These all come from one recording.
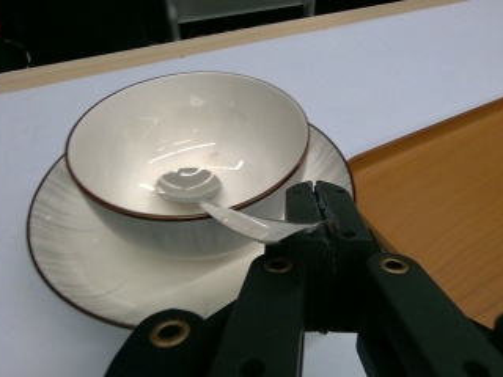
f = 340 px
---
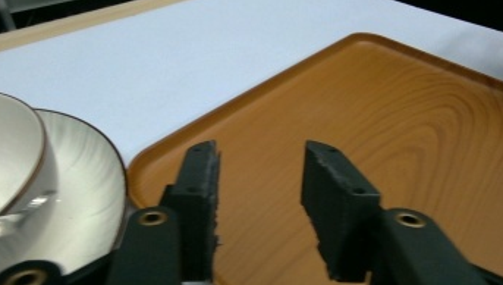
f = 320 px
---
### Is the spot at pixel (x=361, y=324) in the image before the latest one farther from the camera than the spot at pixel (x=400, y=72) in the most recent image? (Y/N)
N.

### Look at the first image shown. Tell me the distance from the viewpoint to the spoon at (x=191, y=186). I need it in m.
About 0.208 metres.

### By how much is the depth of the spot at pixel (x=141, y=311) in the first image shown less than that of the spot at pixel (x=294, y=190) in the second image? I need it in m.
0.071 metres.

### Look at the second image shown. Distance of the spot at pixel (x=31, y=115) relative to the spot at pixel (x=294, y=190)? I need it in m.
About 0.168 metres.

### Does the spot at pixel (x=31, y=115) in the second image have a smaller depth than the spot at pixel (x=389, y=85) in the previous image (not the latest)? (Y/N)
Y.

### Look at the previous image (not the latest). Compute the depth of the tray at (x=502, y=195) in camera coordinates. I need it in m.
About 0.229 metres.

